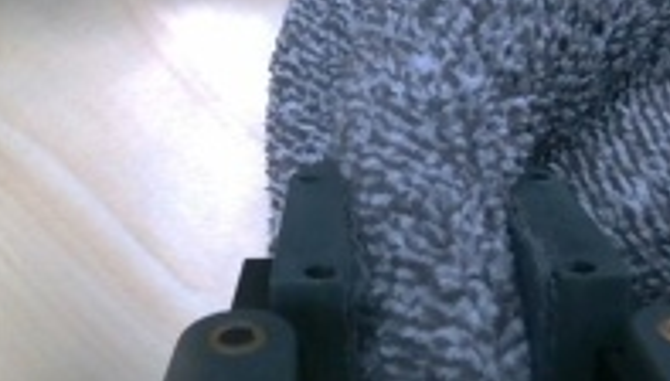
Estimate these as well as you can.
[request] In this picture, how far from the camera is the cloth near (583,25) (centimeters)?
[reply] 9.4 centimeters
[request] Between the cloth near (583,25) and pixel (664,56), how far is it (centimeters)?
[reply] 1.4 centimeters
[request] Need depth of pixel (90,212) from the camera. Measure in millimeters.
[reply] 142 millimeters
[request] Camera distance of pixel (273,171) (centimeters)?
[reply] 11.4 centimeters
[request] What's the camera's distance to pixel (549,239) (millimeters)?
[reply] 79 millimeters
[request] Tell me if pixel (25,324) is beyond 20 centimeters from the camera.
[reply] no
